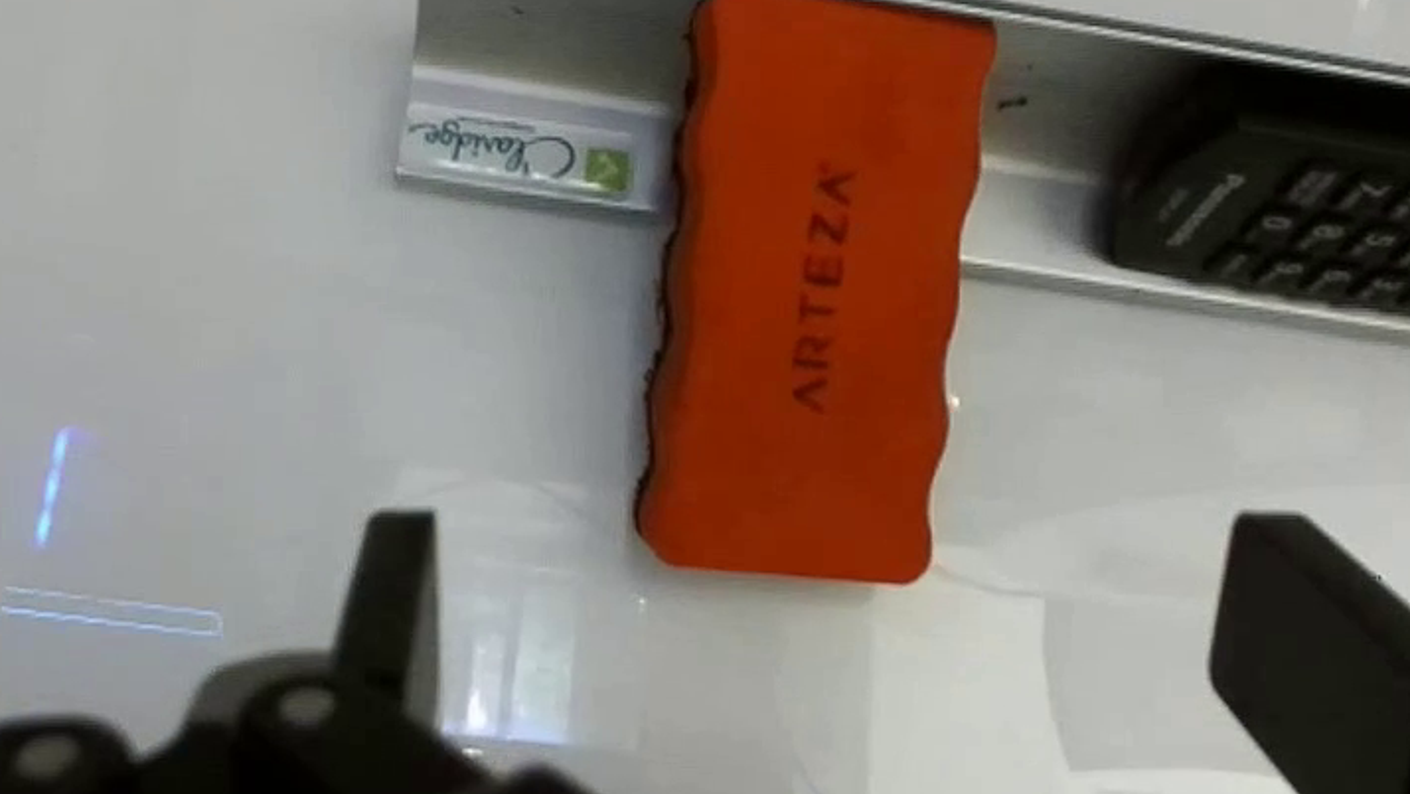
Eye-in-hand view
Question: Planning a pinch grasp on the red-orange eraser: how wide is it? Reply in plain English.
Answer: The width across the red-orange eraser works out to 5.6 cm.

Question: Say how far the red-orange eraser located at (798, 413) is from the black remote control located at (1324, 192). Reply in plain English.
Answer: Going straight from the red-orange eraser located at (798, 413) to the black remote control located at (1324, 192) covers 11.8 cm.

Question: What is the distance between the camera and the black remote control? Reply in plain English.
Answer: The black remote control appears at a camera distance of 29.2 cm.

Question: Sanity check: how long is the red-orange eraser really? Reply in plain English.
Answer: The actual length of the red-orange eraser is close to 11.0 cm.

